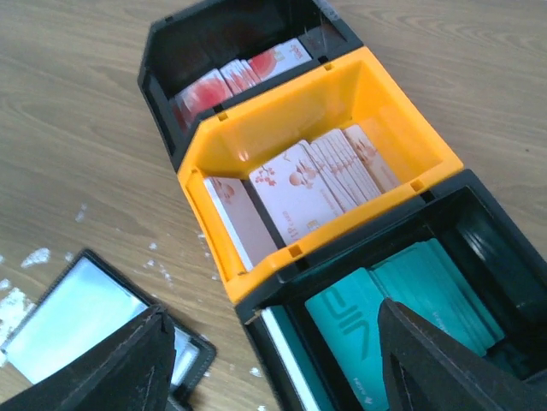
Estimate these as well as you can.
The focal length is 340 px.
Question: Which is the more faraway one, the surface at <52, 200> or the surface at <91, 16>?
Answer: The surface at <91, 16>.

Question: distance the surface at <486, 145> and the surface at <52, 200>
In inches, please.
Answer: 16.4in.

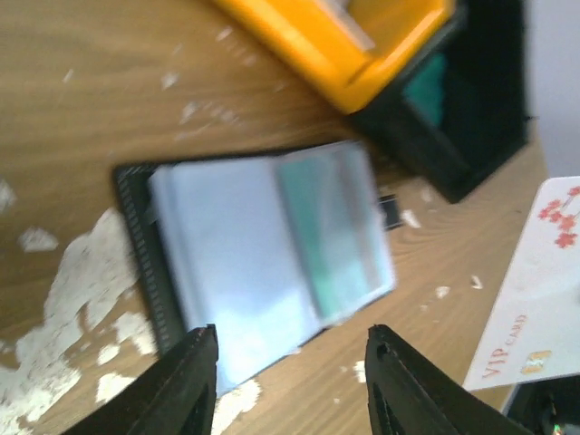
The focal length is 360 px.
Question: Which is the more faraway one, the surface at <536, 37> or the surface at <18, 72>?
Answer: The surface at <536, 37>.

Question: distance the surface at <150, 100> and the surface at <553, 217>
In inches, please.
Answer: 6.0in.

